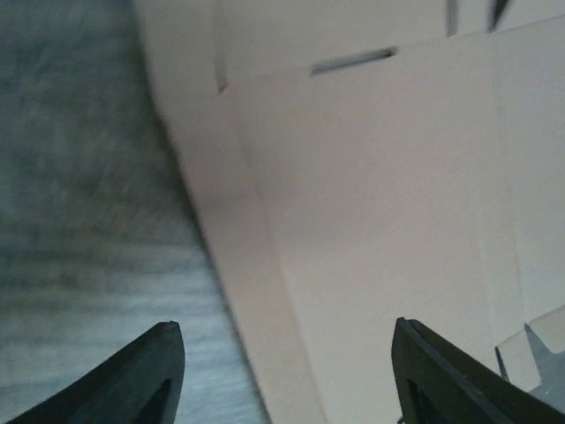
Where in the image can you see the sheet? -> 372,202
